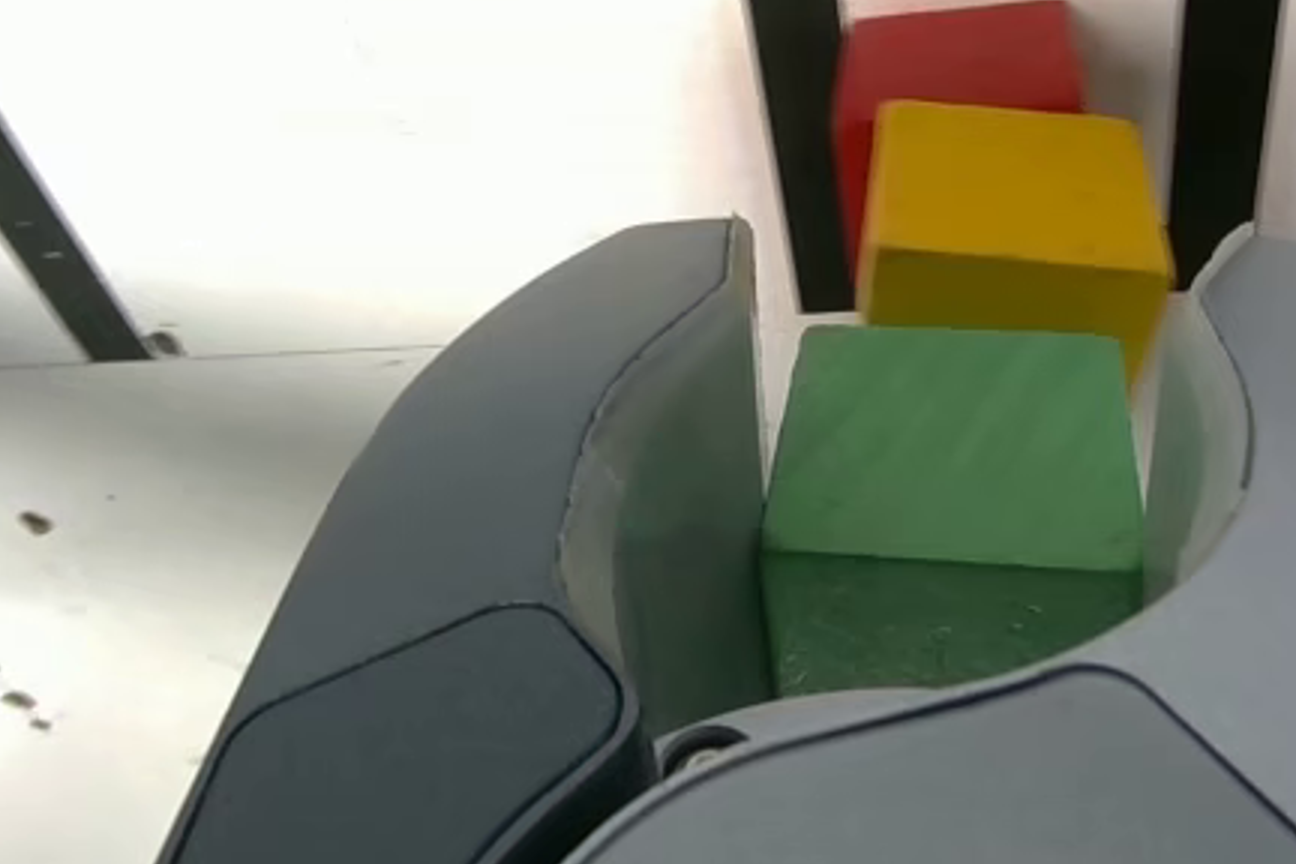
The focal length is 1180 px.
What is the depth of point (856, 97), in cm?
19.8
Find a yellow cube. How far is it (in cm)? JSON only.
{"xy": [1009, 217], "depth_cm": 16.2}
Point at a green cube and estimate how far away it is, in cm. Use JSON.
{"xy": [955, 472], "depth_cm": 12.4}
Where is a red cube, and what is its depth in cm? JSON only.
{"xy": [1009, 52], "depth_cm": 20.0}
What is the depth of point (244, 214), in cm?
26.6
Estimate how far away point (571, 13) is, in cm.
22.5
